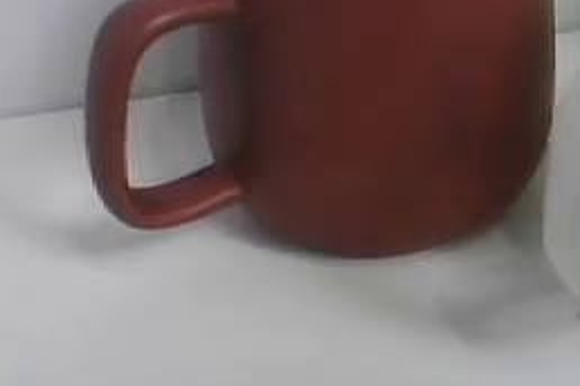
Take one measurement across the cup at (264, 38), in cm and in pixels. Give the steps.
Actual span ≈ 10.3 cm
Edges: (97, 38), (551, 38)
Span in the image = 551 - 97 = 454 px
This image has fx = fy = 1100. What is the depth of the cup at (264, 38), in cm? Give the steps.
Distance from the camera = focal length × actual span / span in the image = 1100 × 10.3 / 454 = 25.0 cm
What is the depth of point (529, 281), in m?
0.26
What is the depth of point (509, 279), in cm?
25.9
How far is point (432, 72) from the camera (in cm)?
23.9
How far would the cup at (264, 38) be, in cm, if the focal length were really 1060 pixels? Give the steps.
Distance from the camera = focal length × actual span / span in the image = 1060 × 10.3 / 454 = 24.0 cm
